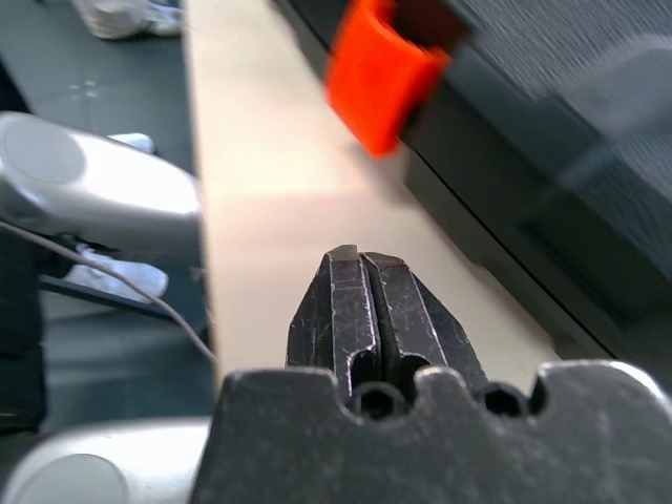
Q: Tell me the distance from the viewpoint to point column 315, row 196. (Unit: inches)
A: ~5.6 inches
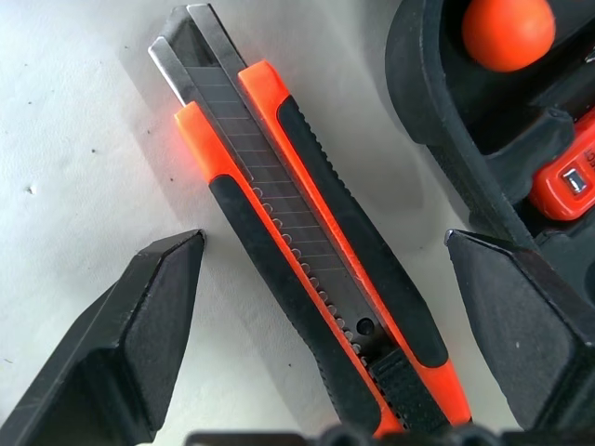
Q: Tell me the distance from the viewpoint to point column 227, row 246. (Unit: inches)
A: ~4.1 inches
